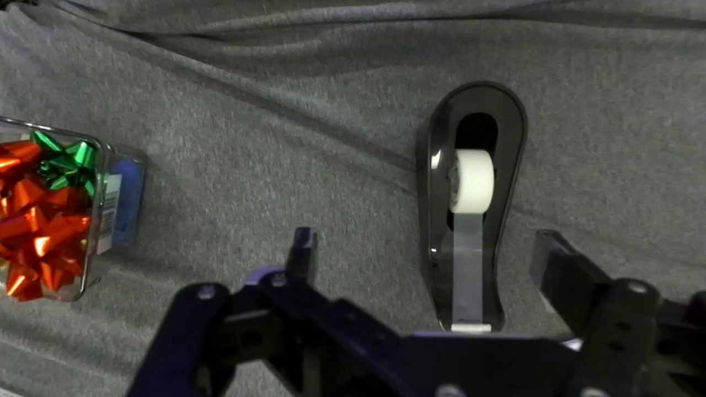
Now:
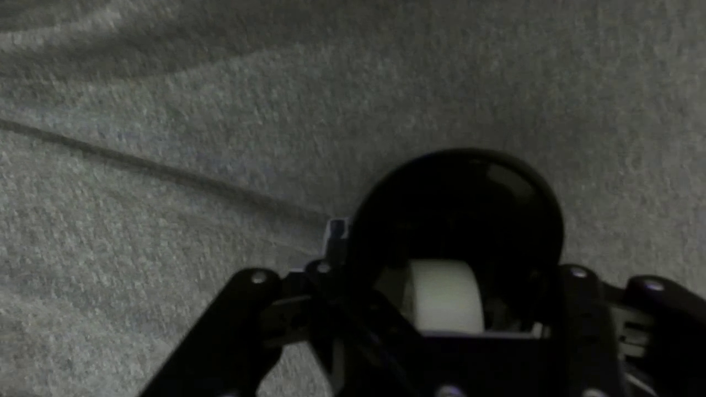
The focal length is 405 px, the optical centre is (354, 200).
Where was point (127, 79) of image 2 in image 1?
[309, 76]
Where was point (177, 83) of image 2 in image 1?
[336, 80]
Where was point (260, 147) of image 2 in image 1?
[377, 119]
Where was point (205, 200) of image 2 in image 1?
[341, 149]
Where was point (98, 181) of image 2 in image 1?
[285, 131]
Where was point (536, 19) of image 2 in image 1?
[537, 58]
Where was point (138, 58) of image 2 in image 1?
[318, 65]
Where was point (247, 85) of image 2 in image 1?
[375, 84]
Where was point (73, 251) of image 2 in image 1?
[258, 174]
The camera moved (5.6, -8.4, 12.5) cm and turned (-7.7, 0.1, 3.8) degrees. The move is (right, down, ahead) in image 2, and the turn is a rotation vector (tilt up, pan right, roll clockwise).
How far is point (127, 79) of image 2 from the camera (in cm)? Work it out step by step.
In image 1: (309, 76)
Lens distortion: small
Without the rotation = (309, 76) rotated by (7.7, -0.1, -3.8) degrees = (296, 17)
Shift in x = 296 − 127 = 169 px
Pixels from centre = 296 − 354 = -58 px
Depth = (focal length × move right − pixels from centre × move ahead) ÷ shift = (405 × 5.6 − (-58) × 12.5) ÷ 169 = (2268 − (-725)) ÷ 169 = 2993 ÷ 169 = 17.7 cm
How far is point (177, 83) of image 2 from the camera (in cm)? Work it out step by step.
In image 1: (336, 80)
Lens distortion: small
Without the rotation = (336, 80) rotated by (7.7, -0.1, -3.8) degrees = (324, 20)
Shift in x = 324 − 177 = 147 px
Pixels from centre = 324 − 354 = -30 px
Depth = (focal length × move right − pixels from centre × move ahead) ÷ shift = (405 × 5.6 − (-30) × 12.5) ÷ 147 = (2268 − (-375)) ÷ 147 = 2643 ÷ 147 = 18.0 cm
